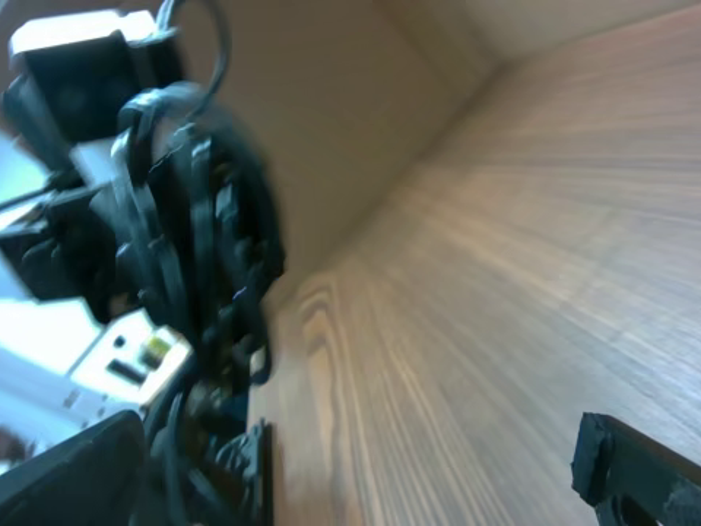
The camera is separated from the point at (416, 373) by 47.2 cm.
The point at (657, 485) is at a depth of 6.9 cm.
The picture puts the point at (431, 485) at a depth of 36.0 cm.
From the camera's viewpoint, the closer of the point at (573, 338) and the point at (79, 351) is the point at (573, 338).
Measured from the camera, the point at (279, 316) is 98.5 cm away.
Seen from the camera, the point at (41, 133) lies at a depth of 27.8 cm.
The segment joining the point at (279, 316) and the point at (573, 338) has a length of 71.4 cm.
